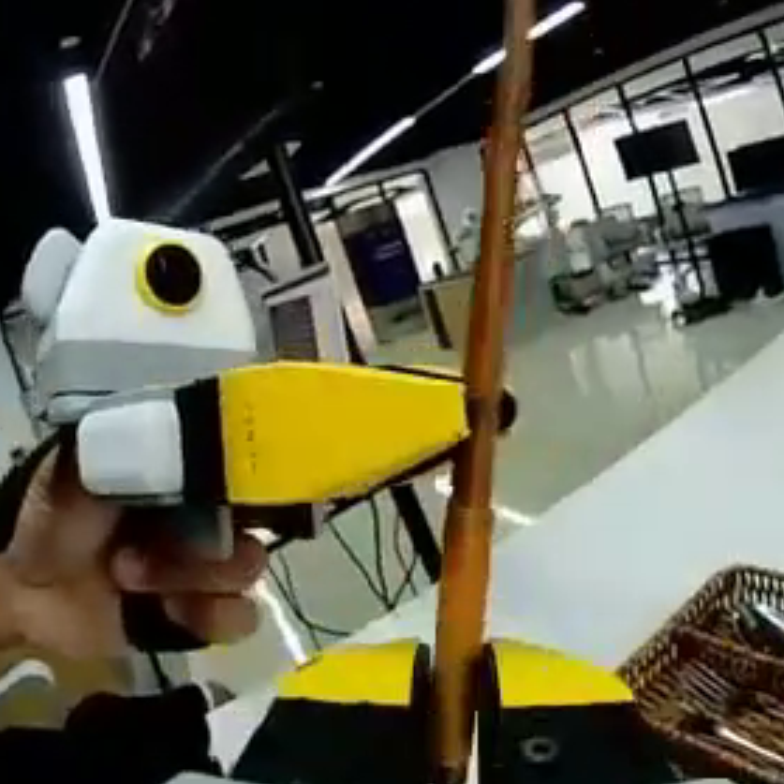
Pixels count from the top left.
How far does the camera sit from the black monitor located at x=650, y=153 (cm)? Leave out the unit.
415.0
